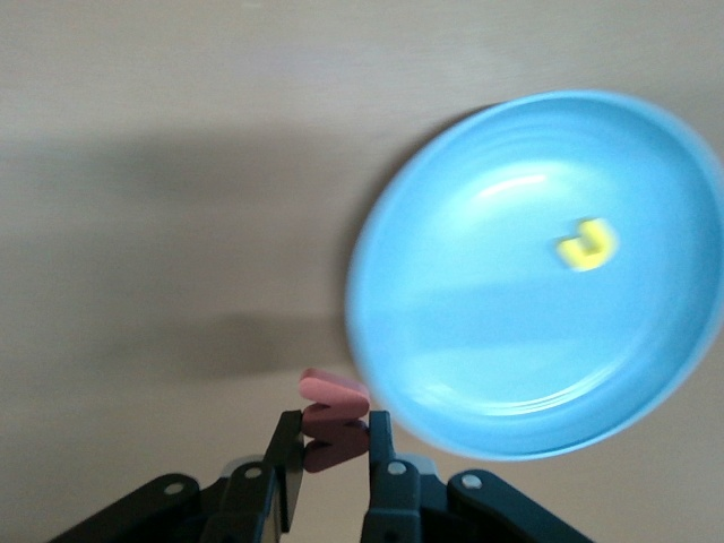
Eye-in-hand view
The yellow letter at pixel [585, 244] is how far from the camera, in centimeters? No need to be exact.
~23 centimeters.
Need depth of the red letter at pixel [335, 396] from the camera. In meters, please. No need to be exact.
~0.15 meters.
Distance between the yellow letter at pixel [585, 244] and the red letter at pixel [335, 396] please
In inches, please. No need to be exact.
~6 inches.
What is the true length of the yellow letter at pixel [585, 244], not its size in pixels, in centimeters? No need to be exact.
~3 centimeters.
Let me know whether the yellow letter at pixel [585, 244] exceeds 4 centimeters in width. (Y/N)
N.
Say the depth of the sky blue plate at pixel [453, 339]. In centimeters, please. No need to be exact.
~24 centimeters.
